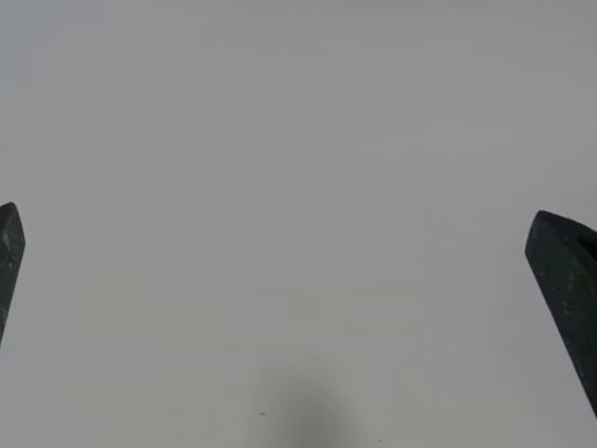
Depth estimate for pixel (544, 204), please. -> 10.0 inches.
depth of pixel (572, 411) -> 7.7 inches.
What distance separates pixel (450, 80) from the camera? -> 12.2 inches.
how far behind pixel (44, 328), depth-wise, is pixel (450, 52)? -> 4.4 inches.
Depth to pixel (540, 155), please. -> 10.7 inches.
